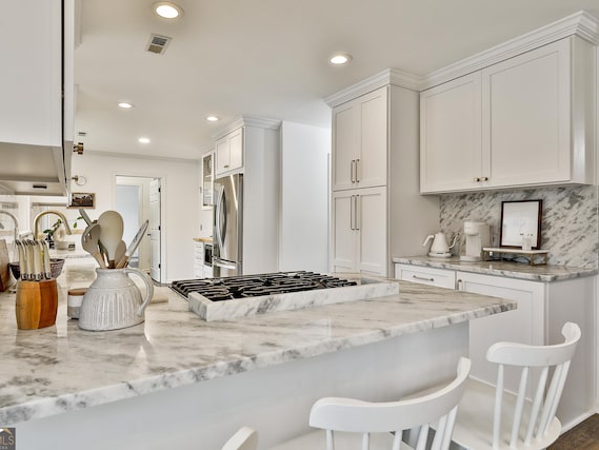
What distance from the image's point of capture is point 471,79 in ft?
8.77

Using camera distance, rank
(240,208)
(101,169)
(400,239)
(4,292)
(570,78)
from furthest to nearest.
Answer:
(101,169) → (240,208) → (400,239) → (570,78) → (4,292)

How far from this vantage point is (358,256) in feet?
10.3

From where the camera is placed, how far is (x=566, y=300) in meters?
2.11

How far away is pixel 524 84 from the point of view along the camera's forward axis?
237 centimetres

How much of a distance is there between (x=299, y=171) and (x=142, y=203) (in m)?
5.56

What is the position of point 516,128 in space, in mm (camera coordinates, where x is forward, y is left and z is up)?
(2415, -1393, 624)

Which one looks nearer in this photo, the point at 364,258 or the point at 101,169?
the point at 364,258

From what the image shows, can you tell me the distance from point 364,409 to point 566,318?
201cm

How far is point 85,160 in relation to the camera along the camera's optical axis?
5.72m

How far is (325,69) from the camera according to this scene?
2.76 meters

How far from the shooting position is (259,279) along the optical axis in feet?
4.88

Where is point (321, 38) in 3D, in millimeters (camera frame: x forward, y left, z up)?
(2314, -137, 1174)

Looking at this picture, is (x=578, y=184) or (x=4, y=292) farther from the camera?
(x=578, y=184)

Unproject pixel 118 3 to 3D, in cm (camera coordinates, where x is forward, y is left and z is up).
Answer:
(192, 97, 118)

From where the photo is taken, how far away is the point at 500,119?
2.50 meters

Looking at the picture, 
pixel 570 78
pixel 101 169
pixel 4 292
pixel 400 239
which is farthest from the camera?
pixel 101 169

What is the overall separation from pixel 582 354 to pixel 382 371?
1.74 metres

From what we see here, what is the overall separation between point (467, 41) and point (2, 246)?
282 cm

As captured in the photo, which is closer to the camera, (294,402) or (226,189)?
(294,402)

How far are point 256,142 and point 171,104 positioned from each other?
98 cm

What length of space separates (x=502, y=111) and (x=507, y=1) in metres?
0.72

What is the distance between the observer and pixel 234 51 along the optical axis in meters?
2.46
